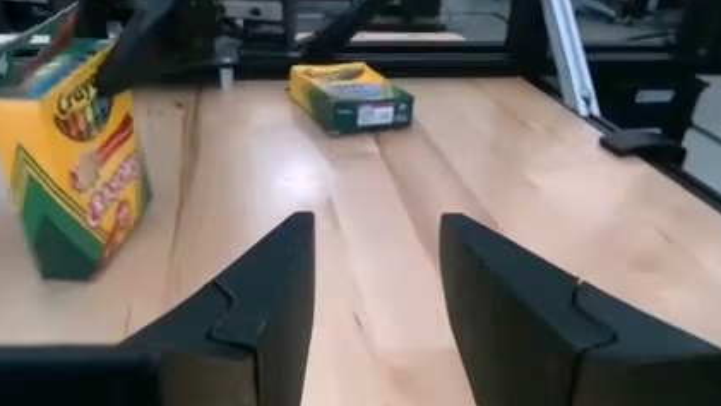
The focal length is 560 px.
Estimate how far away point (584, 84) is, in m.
0.50
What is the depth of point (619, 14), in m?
4.13
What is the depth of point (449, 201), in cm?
34.7
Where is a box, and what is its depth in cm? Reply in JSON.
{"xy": [64, 139], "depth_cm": 23.5}
